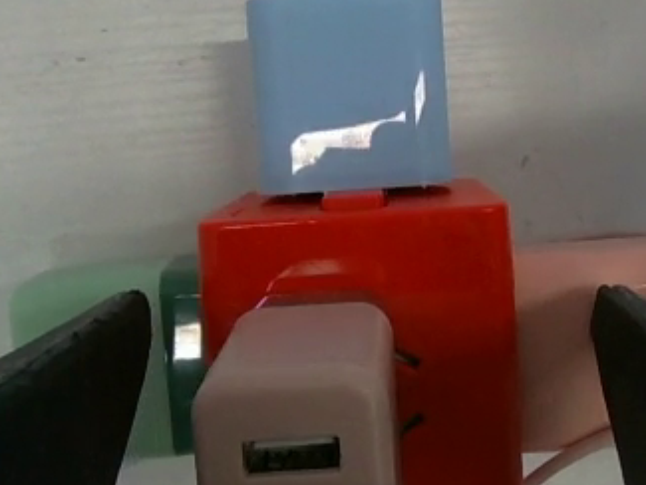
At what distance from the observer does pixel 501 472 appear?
0.145 meters

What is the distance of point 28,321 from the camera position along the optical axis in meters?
0.191

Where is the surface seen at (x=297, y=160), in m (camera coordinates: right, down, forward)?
(-0.005, -0.016, 0.153)

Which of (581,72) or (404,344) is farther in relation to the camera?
(581,72)

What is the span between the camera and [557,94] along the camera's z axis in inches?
8.62

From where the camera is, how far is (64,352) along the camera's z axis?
0.118 meters

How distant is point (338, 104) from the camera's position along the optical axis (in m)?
0.153

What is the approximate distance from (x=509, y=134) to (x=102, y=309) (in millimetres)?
127

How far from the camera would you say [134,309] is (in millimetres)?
147

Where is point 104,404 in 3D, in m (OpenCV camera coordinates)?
(-0.035, 0.026, 0.132)

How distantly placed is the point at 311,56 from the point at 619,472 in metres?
0.163

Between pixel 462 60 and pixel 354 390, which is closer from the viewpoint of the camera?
pixel 354 390

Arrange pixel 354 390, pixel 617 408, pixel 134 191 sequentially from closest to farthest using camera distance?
pixel 354 390 → pixel 617 408 → pixel 134 191

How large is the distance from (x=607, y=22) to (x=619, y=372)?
13.0cm

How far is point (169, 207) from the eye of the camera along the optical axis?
0.199 metres

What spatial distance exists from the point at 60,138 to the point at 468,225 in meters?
0.106

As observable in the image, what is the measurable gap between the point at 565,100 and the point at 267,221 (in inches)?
4.70

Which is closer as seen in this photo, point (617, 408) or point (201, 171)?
point (617, 408)

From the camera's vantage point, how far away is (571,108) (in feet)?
0.722

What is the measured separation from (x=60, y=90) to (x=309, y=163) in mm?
74

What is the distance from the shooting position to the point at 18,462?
10.5 cm

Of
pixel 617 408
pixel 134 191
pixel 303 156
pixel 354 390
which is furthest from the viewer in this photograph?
pixel 134 191

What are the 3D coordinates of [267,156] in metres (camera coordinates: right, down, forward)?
(-0.011, -0.017, 0.154)
